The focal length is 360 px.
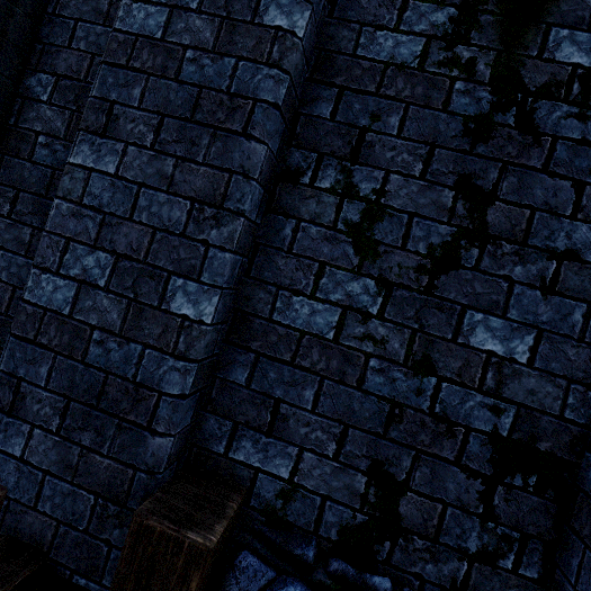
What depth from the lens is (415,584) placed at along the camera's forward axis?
1.85 meters

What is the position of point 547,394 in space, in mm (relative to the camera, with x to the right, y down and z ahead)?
(1242, 484, 1737)

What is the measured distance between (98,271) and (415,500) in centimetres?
197

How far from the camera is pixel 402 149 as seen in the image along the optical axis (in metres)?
1.87

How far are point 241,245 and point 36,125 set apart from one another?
162 cm

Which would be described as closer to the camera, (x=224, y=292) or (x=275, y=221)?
(x=224, y=292)

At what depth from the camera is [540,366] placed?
1743mm

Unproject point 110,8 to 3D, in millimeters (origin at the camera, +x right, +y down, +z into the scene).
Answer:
(-1143, -1787, 2194)

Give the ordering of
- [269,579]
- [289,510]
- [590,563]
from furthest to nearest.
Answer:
[289,510], [269,579], [590,563]

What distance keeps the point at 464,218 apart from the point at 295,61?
3.87 ft

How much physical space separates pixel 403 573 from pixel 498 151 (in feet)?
7.21

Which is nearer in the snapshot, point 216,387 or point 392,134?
point 392,134

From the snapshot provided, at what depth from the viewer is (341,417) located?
1924 mm

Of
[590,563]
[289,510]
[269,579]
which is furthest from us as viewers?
[289,510]

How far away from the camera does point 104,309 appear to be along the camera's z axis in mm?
1857

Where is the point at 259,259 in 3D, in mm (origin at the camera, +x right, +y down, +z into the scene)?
(-196, -205, 2011)

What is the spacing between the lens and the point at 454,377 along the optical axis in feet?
5.97

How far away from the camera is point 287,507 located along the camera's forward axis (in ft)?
6.48

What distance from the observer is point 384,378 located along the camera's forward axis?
188 centimetres

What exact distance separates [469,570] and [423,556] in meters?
0.22

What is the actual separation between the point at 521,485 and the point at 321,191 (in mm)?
1790

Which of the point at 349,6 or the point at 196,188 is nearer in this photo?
the point at 196,188

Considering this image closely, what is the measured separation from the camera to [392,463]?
73.8 inches
